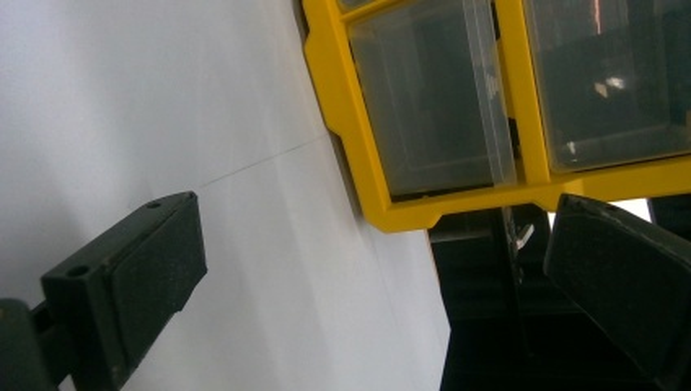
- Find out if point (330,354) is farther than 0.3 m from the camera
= No
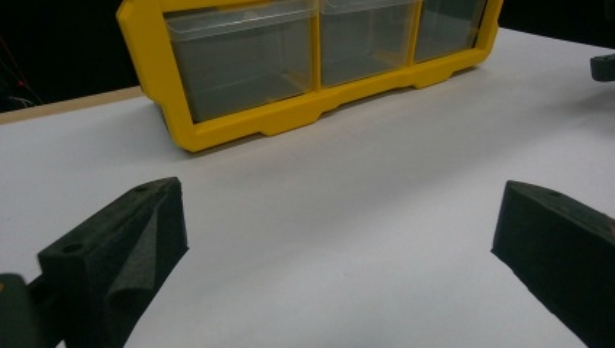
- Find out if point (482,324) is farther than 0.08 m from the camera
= Yes
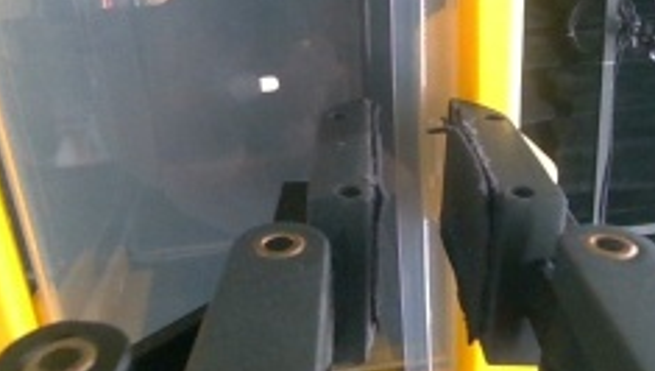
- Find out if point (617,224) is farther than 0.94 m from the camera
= Yes
